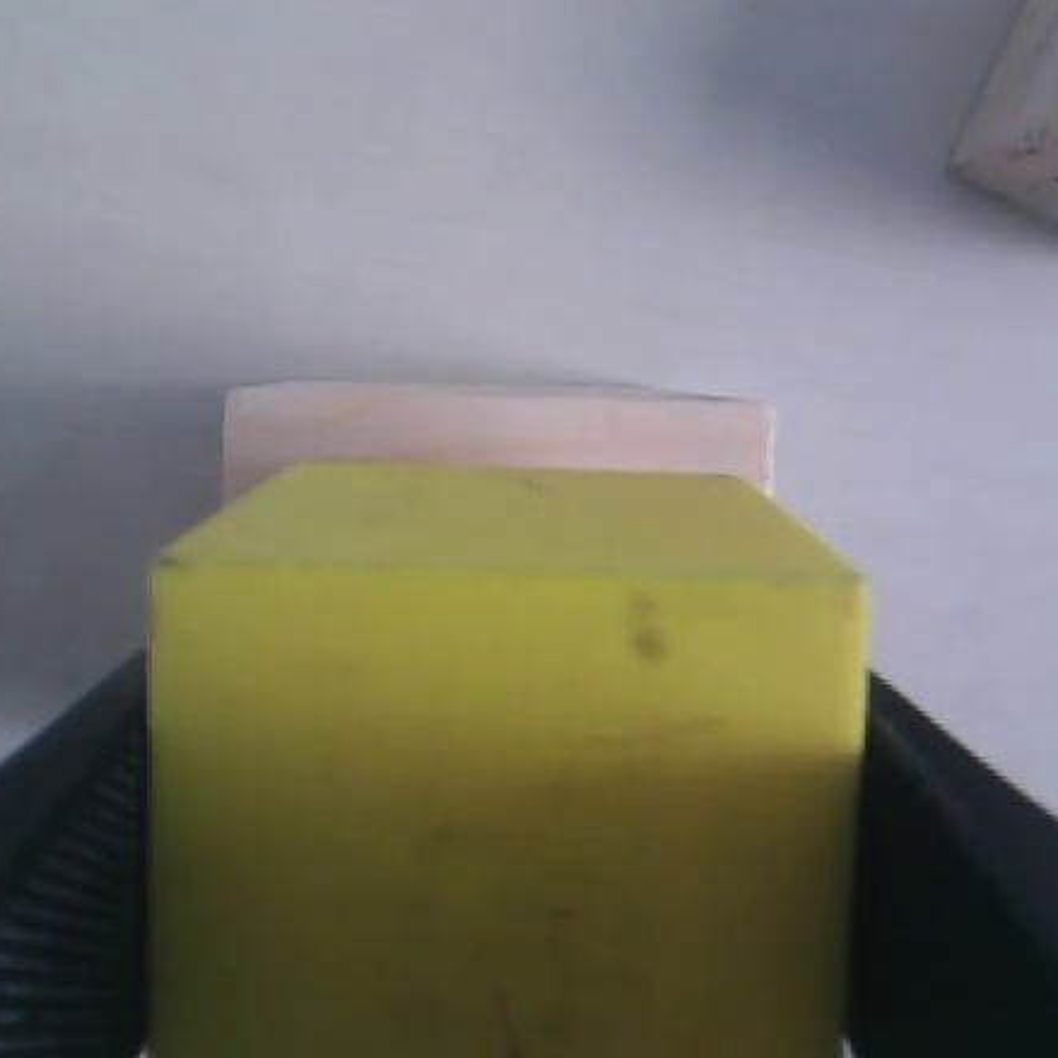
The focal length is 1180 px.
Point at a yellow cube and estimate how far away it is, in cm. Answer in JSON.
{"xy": [509, 733], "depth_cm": 10.1}
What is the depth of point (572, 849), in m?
0.101
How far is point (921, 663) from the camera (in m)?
0.258
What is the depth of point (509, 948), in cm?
10.2
